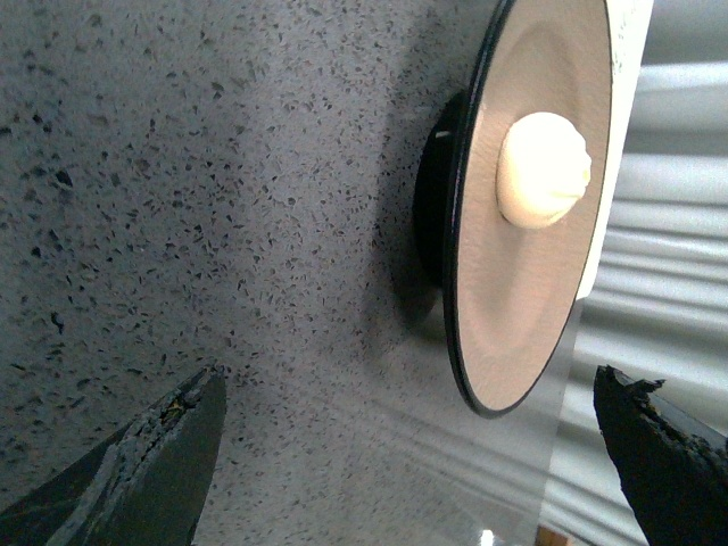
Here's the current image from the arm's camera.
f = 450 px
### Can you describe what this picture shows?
A pale, rounded bun-like item sits on a flat disc with a dark rim and a black base, over a dark speckled surface, with gripper fingers at the bottom corners and pale ridged material on the right.

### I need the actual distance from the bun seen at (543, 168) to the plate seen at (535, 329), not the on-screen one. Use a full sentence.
The direct distance between the bun seen at (543, 168) and the plate seen at (535, 329) works out to 11.4 cm.

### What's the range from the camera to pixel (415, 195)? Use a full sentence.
The estimated depth of pixel (415, 195) from the camera is 21.6 cm.

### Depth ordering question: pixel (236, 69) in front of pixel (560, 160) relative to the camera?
Yes.

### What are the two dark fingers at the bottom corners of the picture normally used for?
Gripping and picking up objects

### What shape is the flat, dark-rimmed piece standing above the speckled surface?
Round, like a disc

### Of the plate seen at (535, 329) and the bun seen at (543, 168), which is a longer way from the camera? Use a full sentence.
Seen from the camera, of the plate seen at (535, 329) and the bun seen at (543, 168) the further one is the plate.

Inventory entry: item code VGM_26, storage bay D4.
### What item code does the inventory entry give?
The item code is VGM_26.

